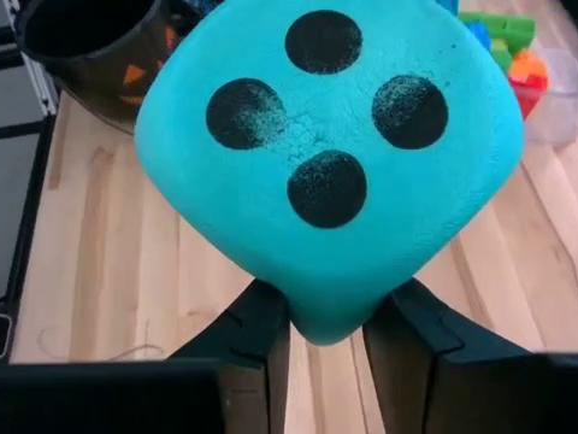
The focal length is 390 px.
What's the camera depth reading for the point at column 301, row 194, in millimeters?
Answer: Maybe 88 mm.
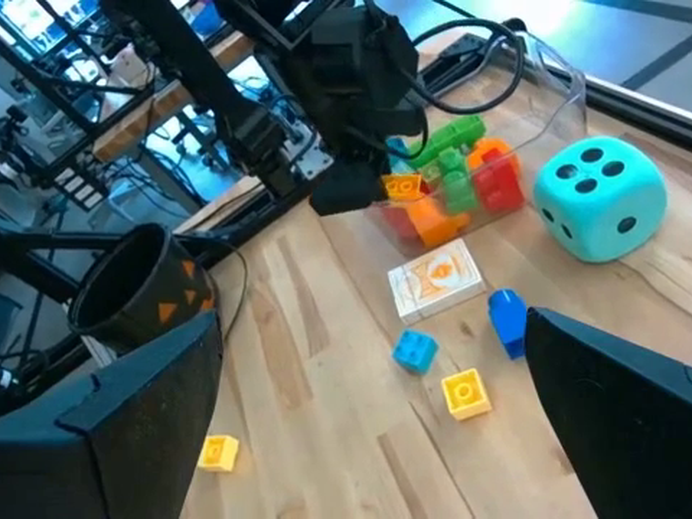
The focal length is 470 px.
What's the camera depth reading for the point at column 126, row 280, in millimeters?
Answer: Maybe 686 mm.
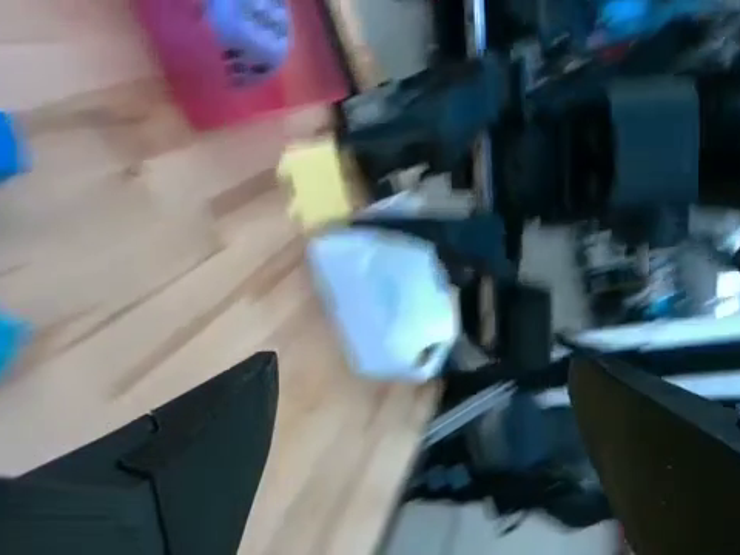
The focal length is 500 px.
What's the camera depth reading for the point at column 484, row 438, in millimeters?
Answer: Maybe 823 mm.
